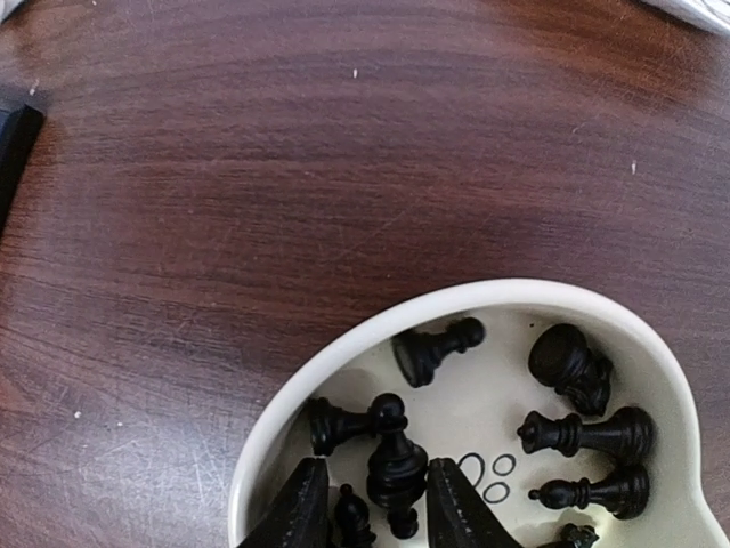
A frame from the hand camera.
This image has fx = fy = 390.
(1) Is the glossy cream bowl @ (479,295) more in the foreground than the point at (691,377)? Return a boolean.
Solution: true
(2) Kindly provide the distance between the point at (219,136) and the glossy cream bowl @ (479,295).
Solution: roughly 9.9 cm
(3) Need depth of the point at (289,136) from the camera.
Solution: roughly 11.9 cm
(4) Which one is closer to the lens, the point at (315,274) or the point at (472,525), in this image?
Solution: the point at (472,525)
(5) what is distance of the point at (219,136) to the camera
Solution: roughly 11.9 cm
